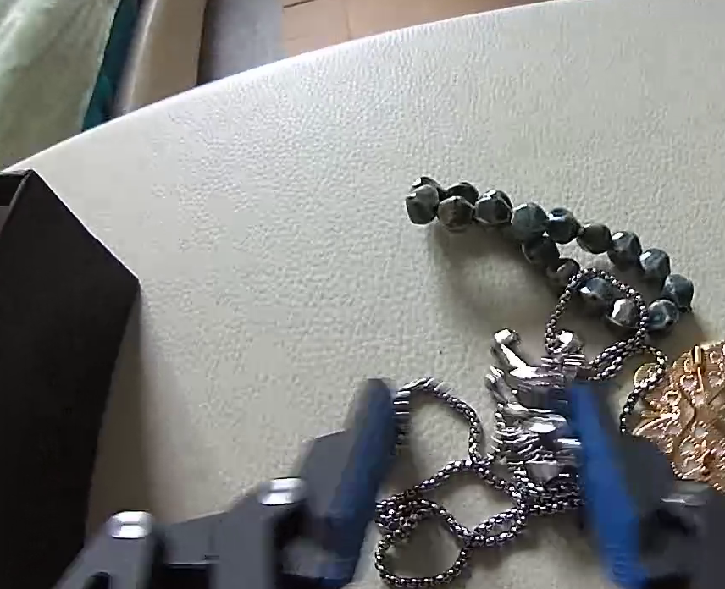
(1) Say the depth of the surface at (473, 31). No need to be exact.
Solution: 0.18 metres.
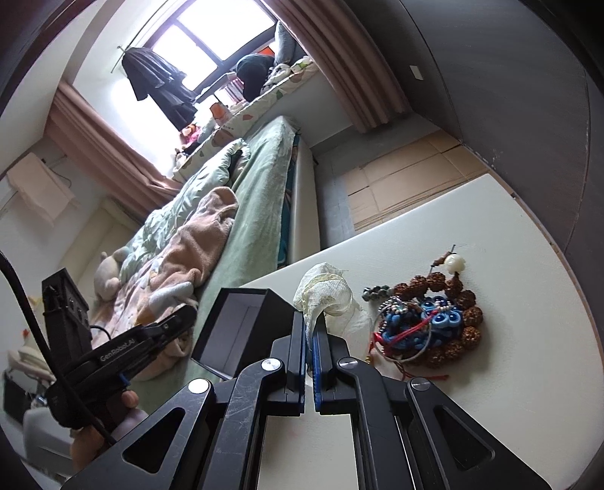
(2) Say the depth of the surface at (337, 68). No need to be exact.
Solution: 1.04 metres.
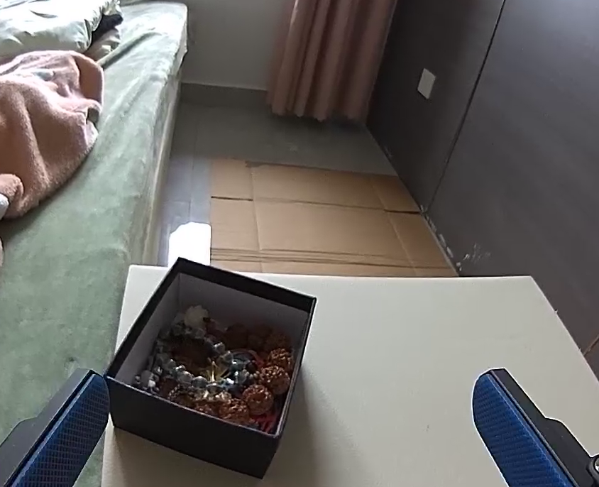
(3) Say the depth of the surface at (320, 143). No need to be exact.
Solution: 1.66 metres.
